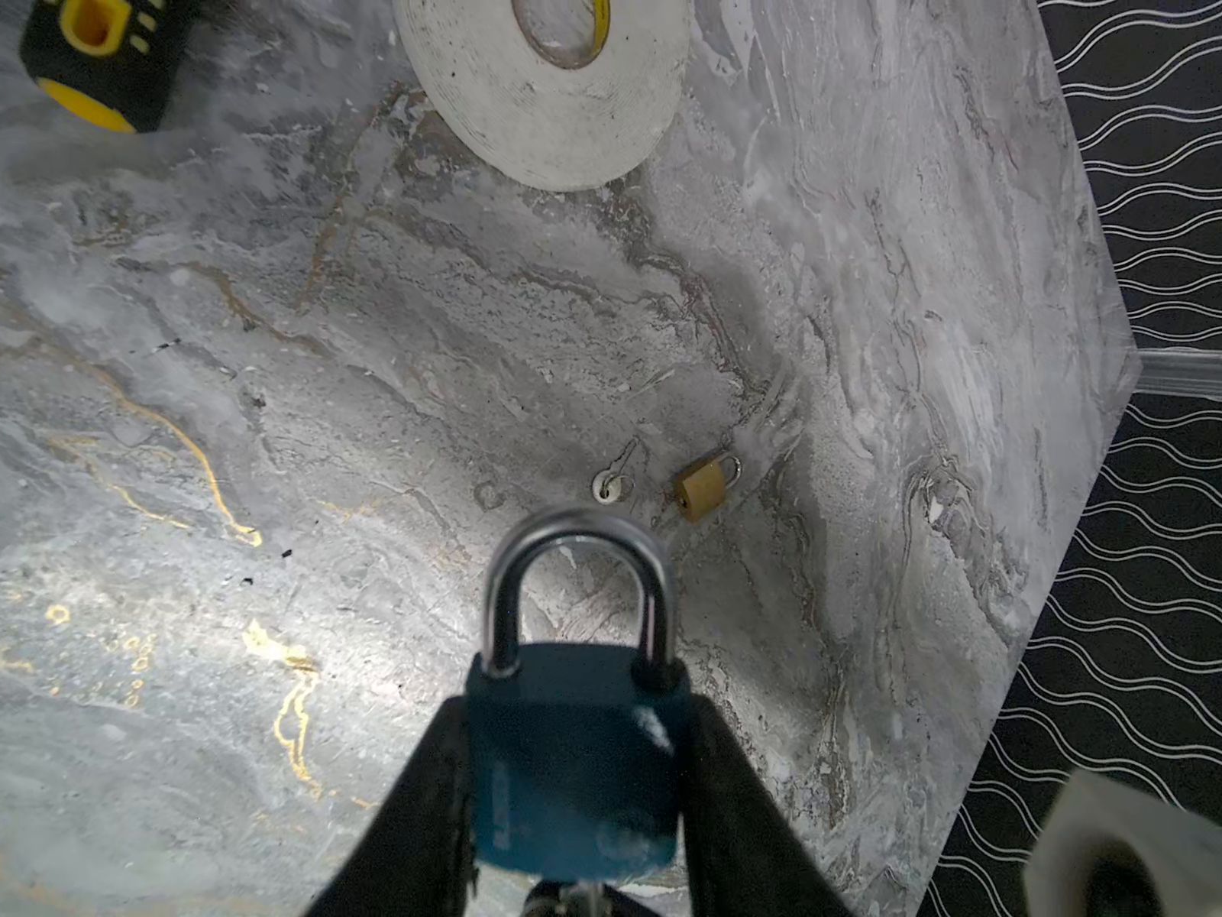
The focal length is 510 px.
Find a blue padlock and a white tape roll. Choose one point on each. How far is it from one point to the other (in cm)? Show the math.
Blue padlock: at (580, 711), depth ≈ 7.8 cm
White tape roll: at (564, 128), depth ≈ 19.7 cm
Gap in the image plane ≈ 14.8 cm
Depth gap = 19.7 - 7.8 = 11.9 cm
Straight-line distance = sqrt(gap in the image plane^2 + depth gap^2) = sqrt(14.8^2 + 11.9^2) = 19.0 cm
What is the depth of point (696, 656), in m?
0.30
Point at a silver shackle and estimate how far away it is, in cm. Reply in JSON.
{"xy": [549, 529], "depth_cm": 7.9}
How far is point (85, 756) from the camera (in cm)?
16.3
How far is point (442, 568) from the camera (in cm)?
21.2
